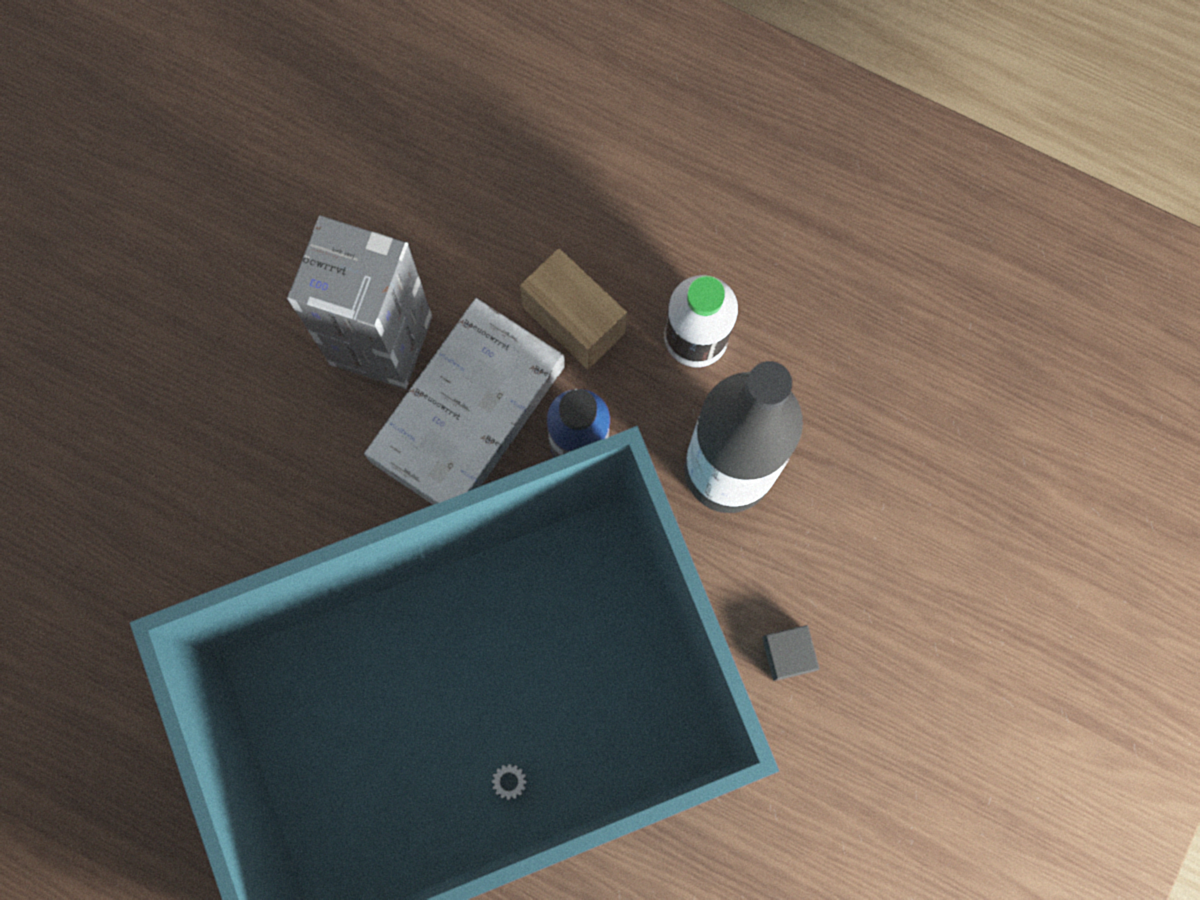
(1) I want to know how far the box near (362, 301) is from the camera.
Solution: 1.13 metres
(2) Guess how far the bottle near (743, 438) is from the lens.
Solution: 1.08 metres
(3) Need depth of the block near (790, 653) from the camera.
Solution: 1.25 metres
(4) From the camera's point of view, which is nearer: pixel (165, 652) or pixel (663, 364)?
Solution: Pixel (165, 652)
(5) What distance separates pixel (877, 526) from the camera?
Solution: 1.29 metres
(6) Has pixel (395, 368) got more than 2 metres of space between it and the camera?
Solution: No
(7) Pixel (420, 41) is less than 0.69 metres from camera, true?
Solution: No
